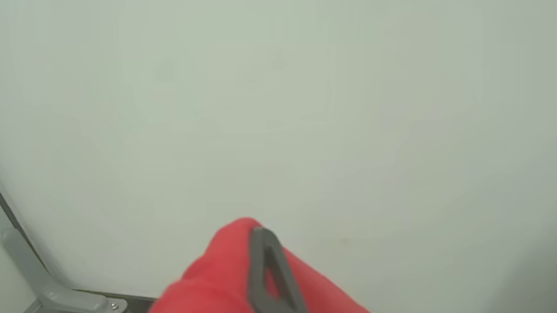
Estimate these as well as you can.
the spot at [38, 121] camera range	68.4 cm
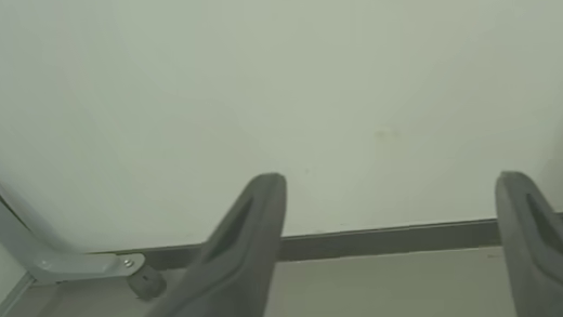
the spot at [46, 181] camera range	90.0 cm
